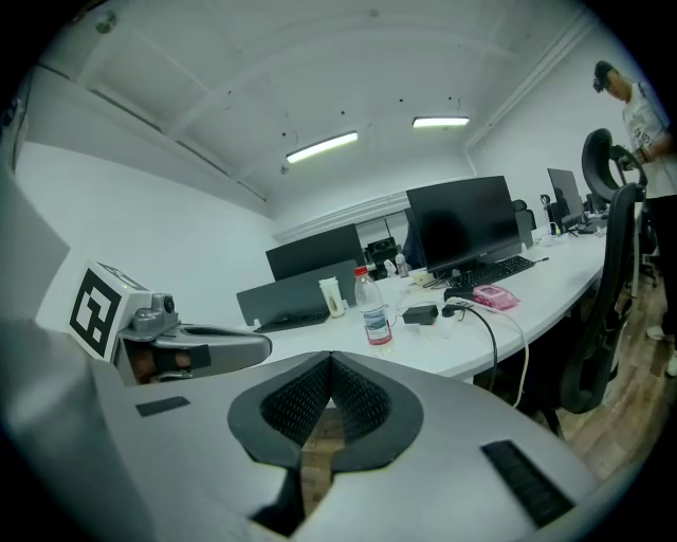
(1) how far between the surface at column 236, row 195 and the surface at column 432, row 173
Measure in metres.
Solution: 4.10 m
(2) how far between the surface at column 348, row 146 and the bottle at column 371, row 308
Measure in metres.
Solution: 3.74 m
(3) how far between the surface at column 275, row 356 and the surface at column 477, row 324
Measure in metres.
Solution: 0.64 m
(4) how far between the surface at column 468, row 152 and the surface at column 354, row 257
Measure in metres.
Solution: 4.29 m
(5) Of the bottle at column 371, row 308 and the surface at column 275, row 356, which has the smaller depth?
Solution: the bottle at column 371, row 308
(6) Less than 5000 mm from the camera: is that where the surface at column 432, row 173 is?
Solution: yes
